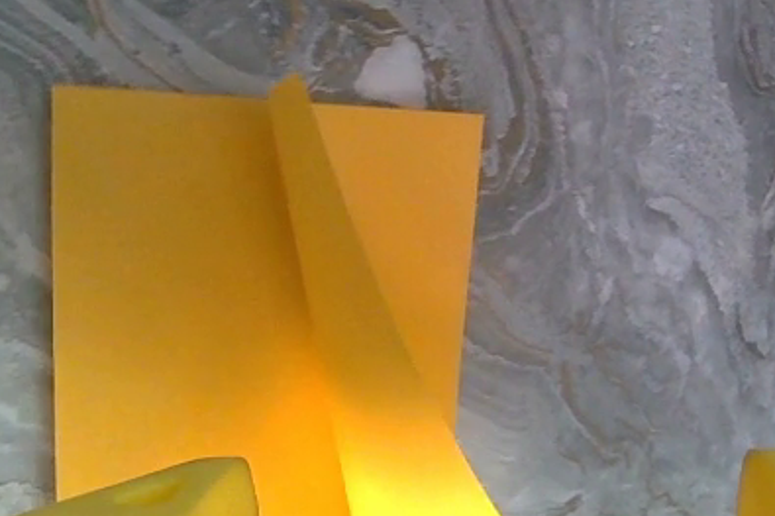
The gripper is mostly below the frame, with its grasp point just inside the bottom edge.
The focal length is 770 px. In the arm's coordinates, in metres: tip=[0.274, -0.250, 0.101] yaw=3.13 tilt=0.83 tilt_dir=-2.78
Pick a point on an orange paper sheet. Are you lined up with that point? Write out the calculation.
Orange paper sheet: at (263, 258)
Going straight down, the gripper lands at: (192, 334)
Offset right in the picture ≈ 0.015 m
Offset up in the picture ≈ 0.012 m
Picture right, in the arm's axes = (cos(yaw), sin(yaw)) = (cos(3.13), sin(3.13)) = (-1.000, 0.012)
Picture up, in the arm's axes = (-sin(yaw), cos(yaw)) = (-0.012, -1.000)
Move = offset right × picture right + offset up × picture up = 0.015 × (-1.000, 0.012) + 0.012 × (-0.012, -1.000) = (-0.015, -0.012) m
New position = tip + move = (0.274, -0.250) + (-0.015, -0.012) = (0.259, -0.262) m
Distance to move = √((-0.015)² + (-0.012)²) = 0.019 m
Lined up (within 0.02 m)? 0.019 < 0.02, so yes
